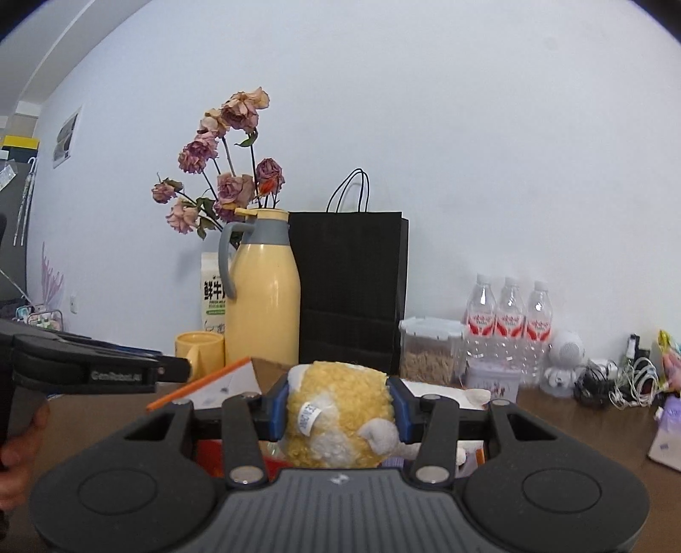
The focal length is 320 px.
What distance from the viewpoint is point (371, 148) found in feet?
2.18

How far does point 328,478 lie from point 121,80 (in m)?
1.84

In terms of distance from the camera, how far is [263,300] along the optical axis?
51.7 cm

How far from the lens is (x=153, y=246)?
3.065 ft

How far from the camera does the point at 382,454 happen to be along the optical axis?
10.9cm

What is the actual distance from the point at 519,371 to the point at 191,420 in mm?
564

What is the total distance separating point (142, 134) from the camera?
922 millimetres

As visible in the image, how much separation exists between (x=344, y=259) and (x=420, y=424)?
533mm

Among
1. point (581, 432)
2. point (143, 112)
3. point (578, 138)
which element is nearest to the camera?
point (581, 432)

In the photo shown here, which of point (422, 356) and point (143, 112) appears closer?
point (422, 356)

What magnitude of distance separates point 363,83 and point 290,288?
554 millimetres

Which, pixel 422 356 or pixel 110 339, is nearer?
pixel 422 356

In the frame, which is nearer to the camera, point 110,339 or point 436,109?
point 436,109

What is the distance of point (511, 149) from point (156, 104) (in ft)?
3.99

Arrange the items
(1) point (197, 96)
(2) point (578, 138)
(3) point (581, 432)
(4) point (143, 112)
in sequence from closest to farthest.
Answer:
(3) point (581, 432)
(2) point (578, 138)
(1) point (197, 96)
(4) point (143, 112)

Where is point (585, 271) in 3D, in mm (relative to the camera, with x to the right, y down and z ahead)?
(534, -78, 539)

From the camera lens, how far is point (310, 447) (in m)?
0.11

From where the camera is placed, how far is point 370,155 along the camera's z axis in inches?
26.29

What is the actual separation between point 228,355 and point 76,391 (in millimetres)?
459

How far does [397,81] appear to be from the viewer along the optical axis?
2.025 ft

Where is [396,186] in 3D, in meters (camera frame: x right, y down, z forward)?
(0.121, -0.267, 0.659)

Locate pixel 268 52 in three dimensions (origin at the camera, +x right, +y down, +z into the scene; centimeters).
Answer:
(-22.2, -77.6, 71.3)

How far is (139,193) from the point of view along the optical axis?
0.94m
